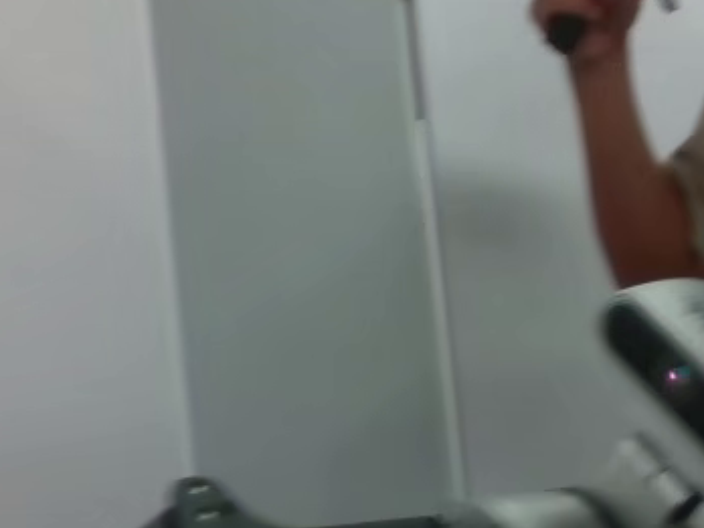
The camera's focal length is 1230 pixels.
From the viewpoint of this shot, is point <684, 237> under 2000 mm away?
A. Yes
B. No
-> A
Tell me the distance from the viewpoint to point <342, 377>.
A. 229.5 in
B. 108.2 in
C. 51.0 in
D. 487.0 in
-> C
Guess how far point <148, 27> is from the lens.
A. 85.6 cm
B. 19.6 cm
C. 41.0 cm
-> A
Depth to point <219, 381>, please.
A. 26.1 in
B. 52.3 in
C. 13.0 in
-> B
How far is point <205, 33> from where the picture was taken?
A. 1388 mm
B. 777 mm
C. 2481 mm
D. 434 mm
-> A
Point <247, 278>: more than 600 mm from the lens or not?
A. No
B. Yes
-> B
